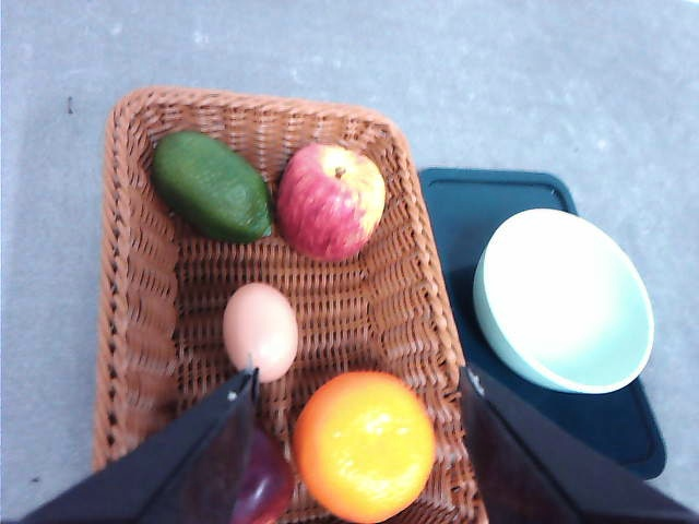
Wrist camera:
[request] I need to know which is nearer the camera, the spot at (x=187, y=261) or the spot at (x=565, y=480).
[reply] the spot at (x=565, y=480)
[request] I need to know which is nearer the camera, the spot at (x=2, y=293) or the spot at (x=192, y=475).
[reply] the spot at (x=192, y=475)
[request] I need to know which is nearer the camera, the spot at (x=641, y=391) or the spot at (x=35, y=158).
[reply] the spot at (x=35, y=158)
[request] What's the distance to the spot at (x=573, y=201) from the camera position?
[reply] 47.9 cm
